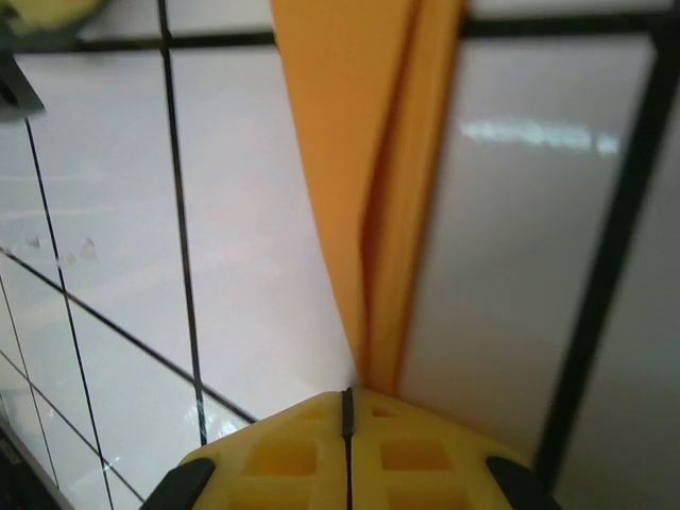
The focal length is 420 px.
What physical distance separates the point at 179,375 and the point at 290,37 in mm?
117

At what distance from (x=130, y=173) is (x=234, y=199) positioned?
0.157 ft

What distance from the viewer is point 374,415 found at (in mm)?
79

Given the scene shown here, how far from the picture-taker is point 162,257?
0.13 m

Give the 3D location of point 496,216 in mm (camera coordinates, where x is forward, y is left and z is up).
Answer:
(65, -24, 7)

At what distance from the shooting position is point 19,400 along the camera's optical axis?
32.0cm

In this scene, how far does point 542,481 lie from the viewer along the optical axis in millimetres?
72

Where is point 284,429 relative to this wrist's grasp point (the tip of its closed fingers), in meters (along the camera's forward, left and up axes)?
(-0.020, 0.012, 0.005)

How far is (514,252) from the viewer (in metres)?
0.07

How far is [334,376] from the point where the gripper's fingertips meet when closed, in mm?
9

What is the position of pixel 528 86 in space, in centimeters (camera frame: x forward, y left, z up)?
(5.7, -2.6, 2.4)

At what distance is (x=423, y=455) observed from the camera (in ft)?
0.23

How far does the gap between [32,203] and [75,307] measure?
0.165 ft

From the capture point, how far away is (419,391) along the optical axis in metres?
0.08

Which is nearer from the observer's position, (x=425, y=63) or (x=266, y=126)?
(x=425, y=63)

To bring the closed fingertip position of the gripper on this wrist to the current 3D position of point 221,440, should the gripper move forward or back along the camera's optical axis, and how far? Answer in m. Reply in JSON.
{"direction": "back", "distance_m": 0.024}

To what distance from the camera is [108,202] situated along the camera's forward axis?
14.1 centimetres

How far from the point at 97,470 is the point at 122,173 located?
0.656 ft

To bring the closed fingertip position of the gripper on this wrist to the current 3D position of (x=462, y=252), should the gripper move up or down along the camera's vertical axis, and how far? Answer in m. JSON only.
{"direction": "up", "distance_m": 0.036}

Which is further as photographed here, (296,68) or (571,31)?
(296,68)

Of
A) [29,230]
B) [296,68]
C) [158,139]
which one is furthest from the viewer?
[29,230]

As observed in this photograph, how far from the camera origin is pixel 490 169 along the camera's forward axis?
6.3 centimetres

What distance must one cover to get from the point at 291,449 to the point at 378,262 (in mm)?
36

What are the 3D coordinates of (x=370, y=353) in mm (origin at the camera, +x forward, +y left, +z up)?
(84, -6, -19)

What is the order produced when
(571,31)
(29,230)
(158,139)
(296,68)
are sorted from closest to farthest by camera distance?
1. (571,31)
2. (296,68)
3. (158,139)
4. (29,230)

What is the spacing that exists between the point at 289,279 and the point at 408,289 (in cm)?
3.2
